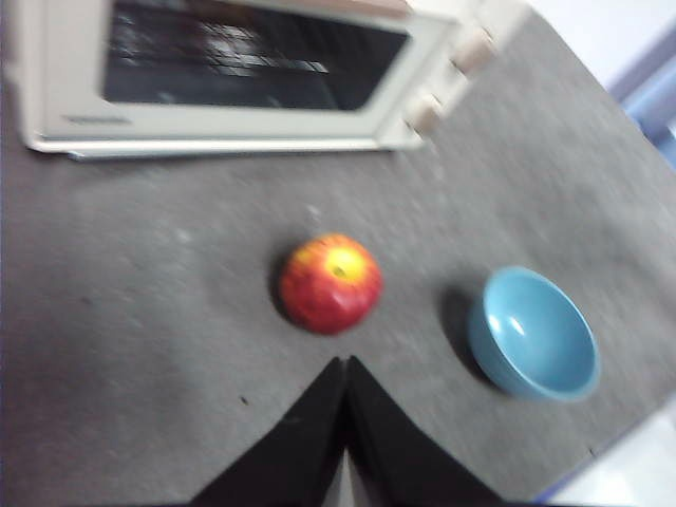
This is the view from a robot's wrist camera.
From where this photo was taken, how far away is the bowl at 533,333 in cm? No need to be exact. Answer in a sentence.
It's roughly 47 centimeters from the lens.
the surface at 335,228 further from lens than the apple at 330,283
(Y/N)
Y
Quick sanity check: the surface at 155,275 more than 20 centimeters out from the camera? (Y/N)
Y
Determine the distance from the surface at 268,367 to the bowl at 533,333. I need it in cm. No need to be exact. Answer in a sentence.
That's roughly 27 centimeters.
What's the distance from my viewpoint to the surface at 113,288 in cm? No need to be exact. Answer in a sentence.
I'd say 33 centimeters.
